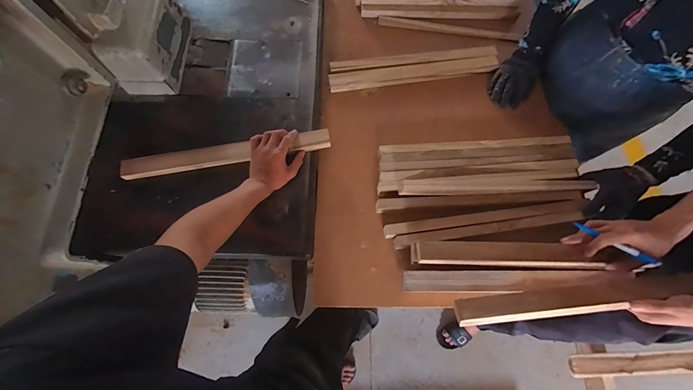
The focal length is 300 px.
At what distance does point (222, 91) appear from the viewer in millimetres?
778

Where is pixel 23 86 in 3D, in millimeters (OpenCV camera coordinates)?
(-523, -176, 491)

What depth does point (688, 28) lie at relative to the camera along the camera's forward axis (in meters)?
0.549

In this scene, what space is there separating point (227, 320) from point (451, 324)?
40.18 inches

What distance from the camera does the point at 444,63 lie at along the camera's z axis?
84.7 centimetres

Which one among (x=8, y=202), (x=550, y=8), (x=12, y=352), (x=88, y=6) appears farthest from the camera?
(x=550, y=8)

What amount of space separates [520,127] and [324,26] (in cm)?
60.4

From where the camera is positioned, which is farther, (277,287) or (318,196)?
(277,287)

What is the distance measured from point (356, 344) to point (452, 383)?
0.453 metres

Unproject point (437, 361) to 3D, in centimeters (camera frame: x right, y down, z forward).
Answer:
(40.7, 74.2, 135.4)

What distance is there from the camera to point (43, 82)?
528mm

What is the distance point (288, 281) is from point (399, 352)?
0.809 meters

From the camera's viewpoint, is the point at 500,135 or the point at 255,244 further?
the point at 500,135

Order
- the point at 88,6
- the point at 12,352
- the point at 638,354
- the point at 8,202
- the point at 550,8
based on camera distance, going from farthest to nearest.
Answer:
the point at 638,354, the point at 550,8, the point at 88,6, the point at 8,202, the point at 12,352

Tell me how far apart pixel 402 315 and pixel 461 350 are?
30.1 centimetres

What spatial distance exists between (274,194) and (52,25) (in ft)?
1.604

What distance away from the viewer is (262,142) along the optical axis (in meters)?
0.681

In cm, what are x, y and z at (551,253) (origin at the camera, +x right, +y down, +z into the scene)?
(40.6, 11.5, 60.0)

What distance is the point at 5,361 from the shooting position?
17.1cm

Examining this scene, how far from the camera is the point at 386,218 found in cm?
70.8

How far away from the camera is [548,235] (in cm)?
66.4

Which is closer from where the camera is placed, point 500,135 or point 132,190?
point 132,190

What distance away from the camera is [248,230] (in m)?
0.660
